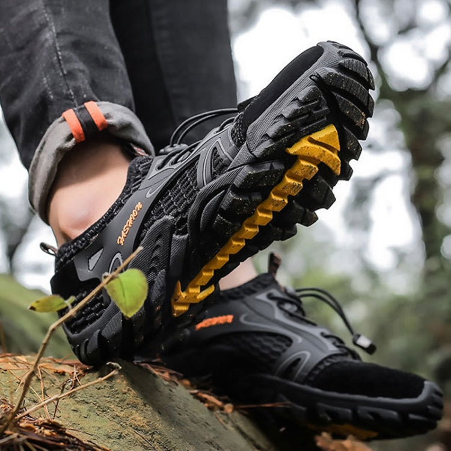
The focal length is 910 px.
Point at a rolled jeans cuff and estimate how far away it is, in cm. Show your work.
Position in the image: (76, 134)
Edges: (28, 179), (128, 109)
Span in pixels = sqrt((128 - 28)^2 + (179 - 109)^2) = 122 px
Actual span: about 8.9 cm
Distance = focal length * actual span / span in pixels = 910 * 8.9 / 122 = 66.4 cm
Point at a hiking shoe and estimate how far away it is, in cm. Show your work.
Position in the image: (219, 199)
Edges: (68, 333), (366, 68)
Span in pixels = sqrt((366 - 68)^2 + (333 - 68)^2) = 399 px
Actual span: about 26.6 cm
Distance = focal length * actual span / span in pixels = 910 * 26.6 / 399 = 60.7 cm
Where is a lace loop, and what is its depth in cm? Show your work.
Position in the image: (341, 313)
Edges: (303, 288), (374, 351)
Span in pixels = sqrt((374 - 303)^2 + (351 - 288)^2) = 95 px
Actual span: about 8.8 cm
Distance = focal length * actual span / span in pixels = 910 * 8.8 / 95 = 84.3 cm
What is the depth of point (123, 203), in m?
0.65
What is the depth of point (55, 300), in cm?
48.6
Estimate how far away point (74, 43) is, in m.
0.68
